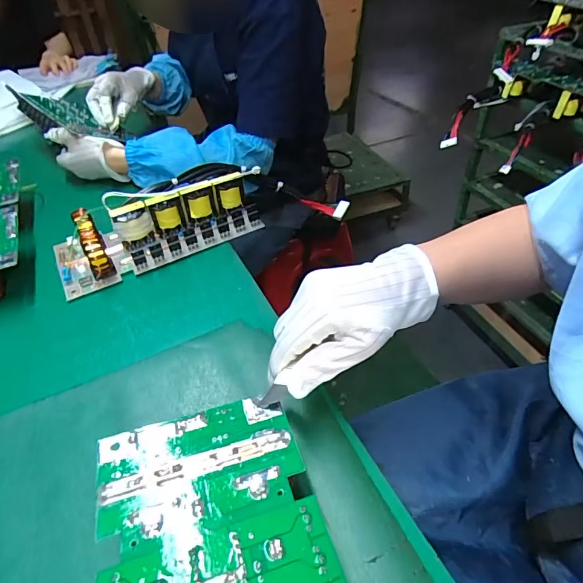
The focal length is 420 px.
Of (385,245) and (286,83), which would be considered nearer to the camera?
(286,83)

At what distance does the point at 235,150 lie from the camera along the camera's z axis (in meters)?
0.673

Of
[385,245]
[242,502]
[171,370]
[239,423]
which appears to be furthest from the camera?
[385,245]

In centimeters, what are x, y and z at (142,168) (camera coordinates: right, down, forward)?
(-23.5, -19.4, 65.7)

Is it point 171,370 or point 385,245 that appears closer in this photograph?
point 171,370

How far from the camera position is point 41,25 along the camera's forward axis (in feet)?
4.071

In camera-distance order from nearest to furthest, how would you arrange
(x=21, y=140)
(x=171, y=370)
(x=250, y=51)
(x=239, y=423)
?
1. (x=239, y=423)
2. (x=171, y=370)
3. (x=250, y=51)
4. (x=21, y=140)

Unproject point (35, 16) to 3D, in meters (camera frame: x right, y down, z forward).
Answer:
(-0.740, -0.796, 1.206)

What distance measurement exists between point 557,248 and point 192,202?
0.421m

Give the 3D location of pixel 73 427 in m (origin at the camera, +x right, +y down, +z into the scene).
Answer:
(-0.189, 0.118, 0.362)

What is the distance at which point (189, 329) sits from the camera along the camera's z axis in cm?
44.9

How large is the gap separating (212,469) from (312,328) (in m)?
0.117

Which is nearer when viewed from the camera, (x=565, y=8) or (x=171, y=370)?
(x=171, y=370)

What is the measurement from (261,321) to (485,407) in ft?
0.873

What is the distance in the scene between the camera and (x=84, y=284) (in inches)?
20.01

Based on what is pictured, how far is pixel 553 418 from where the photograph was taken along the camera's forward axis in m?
0.418

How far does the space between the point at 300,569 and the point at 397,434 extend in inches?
8.95

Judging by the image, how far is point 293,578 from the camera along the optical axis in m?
0.231

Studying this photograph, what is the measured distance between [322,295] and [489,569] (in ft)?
0.878

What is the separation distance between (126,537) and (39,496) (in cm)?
12.8

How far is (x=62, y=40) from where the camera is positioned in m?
1.311

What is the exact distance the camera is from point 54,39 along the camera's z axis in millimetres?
1300

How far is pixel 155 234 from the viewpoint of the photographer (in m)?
0.559
